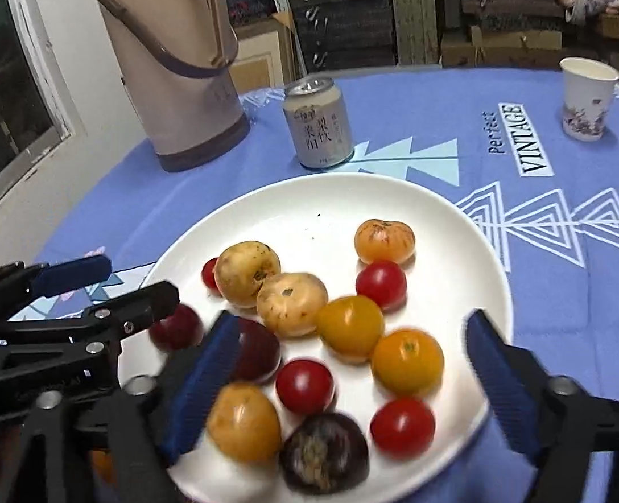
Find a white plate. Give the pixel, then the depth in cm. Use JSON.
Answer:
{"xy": [329, 203], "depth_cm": 29.3}

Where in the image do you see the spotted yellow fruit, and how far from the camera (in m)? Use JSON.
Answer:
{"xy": [246, 272], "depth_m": 0.223}

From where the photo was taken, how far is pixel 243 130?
0.496 m

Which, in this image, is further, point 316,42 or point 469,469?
point 316,42

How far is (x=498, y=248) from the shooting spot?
23.4 cm

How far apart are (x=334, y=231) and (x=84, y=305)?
0.912 feet

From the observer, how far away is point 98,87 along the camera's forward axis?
116.4 cm

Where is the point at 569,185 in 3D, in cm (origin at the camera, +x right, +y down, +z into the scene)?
(23.8, -5.8, 25.2)

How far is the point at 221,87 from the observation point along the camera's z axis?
0.441 m

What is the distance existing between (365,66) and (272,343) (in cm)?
133.1

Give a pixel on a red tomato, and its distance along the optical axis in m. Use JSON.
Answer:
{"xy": [403, 425], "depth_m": 0.139}

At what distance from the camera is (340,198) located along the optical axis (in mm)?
289

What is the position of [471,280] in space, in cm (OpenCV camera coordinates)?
(9.9, 1.9, 19.9)

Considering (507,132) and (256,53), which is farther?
(256,53)

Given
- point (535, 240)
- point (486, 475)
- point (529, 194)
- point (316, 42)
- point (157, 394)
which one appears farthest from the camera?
point (316, 42)

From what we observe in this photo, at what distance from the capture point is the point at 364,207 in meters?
0.279

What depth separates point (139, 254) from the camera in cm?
35.4

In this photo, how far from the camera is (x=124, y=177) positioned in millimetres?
520

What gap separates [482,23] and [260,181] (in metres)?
1.102

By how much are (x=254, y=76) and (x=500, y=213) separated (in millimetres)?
1293
